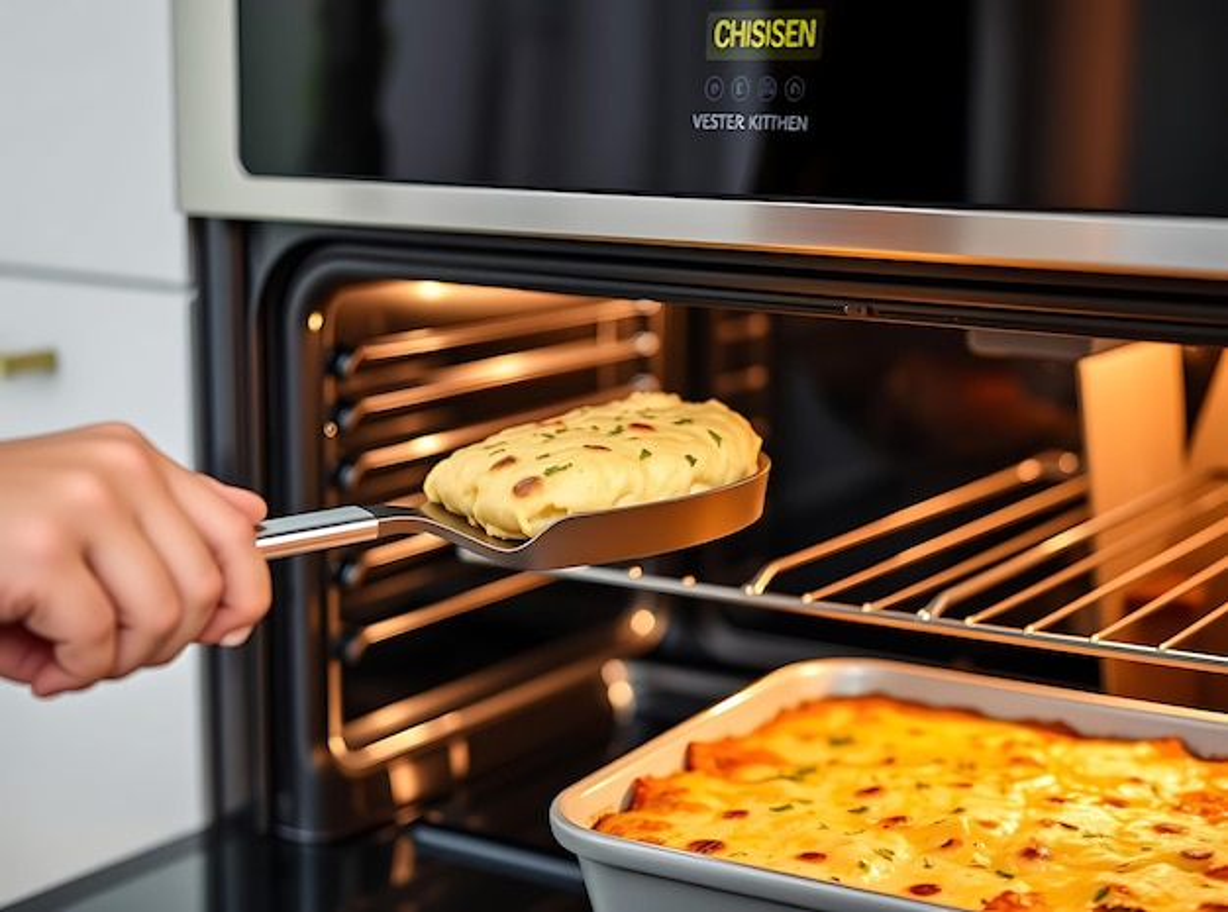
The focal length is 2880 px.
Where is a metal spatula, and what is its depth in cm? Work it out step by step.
Location: (544, 546)
Edge pixels: (257, 538), (760, 514)
Span in the image = sqrt((760 - 257)**2 + (538 - 514)**2) = 504 px
Real span ~ 21.2 cm
Depth = focal length * real span / span in the image = 2880 * 21.2 / 504 = 121.1 cm
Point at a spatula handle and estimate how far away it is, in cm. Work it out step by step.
Location: (316, 530)
Edge pixels: (255, 540), (377, 520)
Span in the image = sqrt((377 - 255)**2 + (540 - 520)**2) = 124 px
Real span ~ 4.6 cm
Depth = focal length * real span / span in the image = 2880 * 4.6 / 124 = 106.8 cm
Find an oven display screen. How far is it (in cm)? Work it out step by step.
Location: (766, 36)
Edge pixels: (709, 38), (820, 34)
Span in the image = sqrt((820 - 709)**2 + (38 - 34)**2) = 111 px
Real span ~ 4.7 cm
Depth = focal length * real span / span in the image = 2880 * 4.7 / 111 = 121.9 cm
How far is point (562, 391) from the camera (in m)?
1.66
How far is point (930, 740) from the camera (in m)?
1.44
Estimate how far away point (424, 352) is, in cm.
152.6
